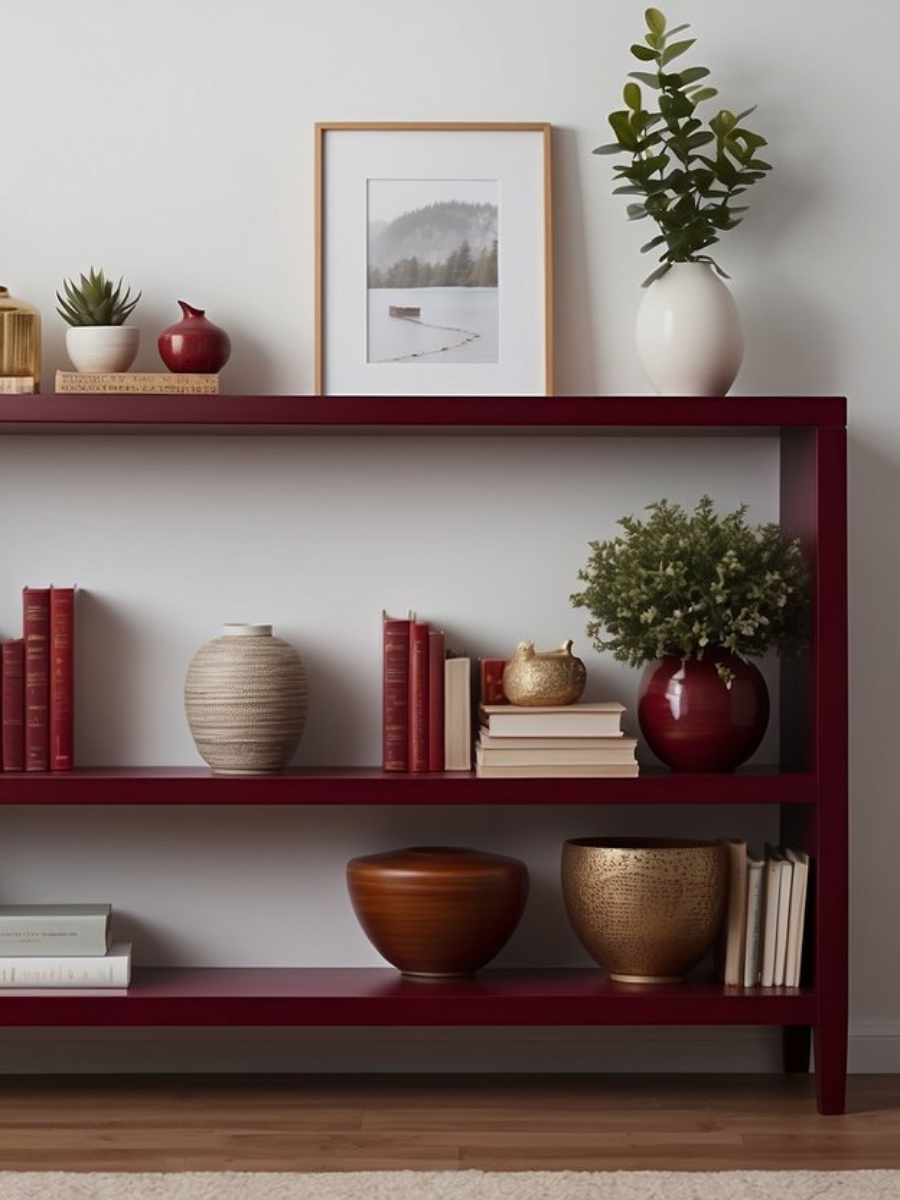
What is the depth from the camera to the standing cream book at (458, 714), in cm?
279.9
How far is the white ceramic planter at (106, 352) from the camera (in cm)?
279.1
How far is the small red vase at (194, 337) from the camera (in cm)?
278.7
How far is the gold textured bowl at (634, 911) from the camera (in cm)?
273.0
